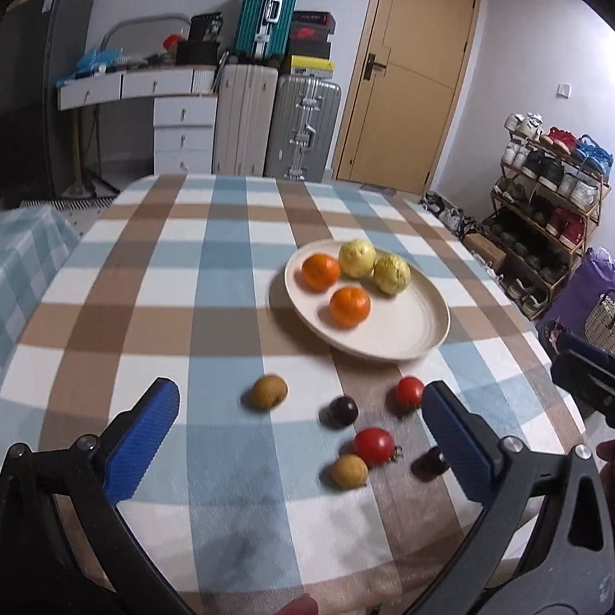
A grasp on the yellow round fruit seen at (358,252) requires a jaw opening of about 0.05 meters.
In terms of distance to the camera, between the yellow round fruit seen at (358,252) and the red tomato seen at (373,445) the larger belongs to the yellow round fruit.
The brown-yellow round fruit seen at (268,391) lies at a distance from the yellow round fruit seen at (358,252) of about 0.20 meters.
